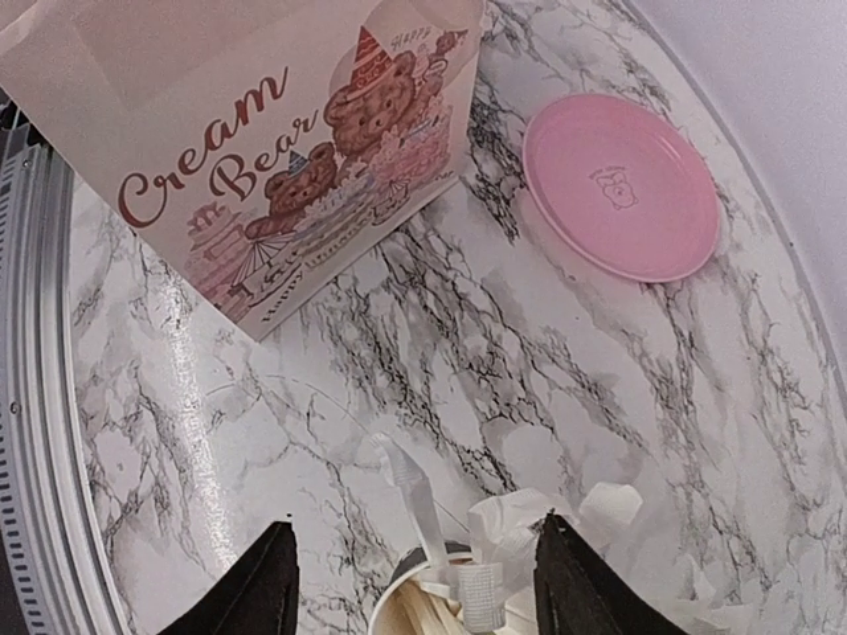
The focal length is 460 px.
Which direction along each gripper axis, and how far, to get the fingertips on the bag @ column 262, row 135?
6.3 centimetres left, 7.9 centimetres up, 12.7 centimetres forward
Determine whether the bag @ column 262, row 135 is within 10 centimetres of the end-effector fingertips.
nope
